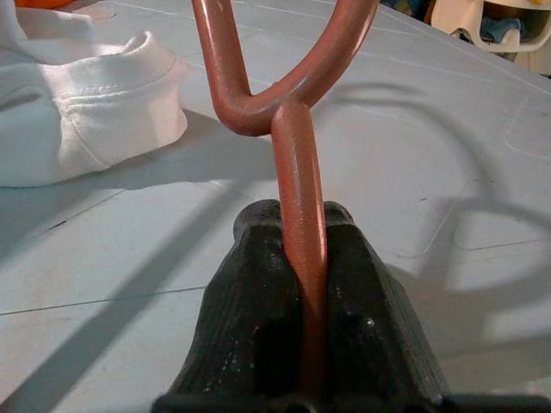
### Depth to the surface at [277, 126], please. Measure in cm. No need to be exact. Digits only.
8

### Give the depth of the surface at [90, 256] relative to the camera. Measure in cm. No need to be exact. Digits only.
12

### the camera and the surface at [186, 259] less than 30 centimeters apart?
yep

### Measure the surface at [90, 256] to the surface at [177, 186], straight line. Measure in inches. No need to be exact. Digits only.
2

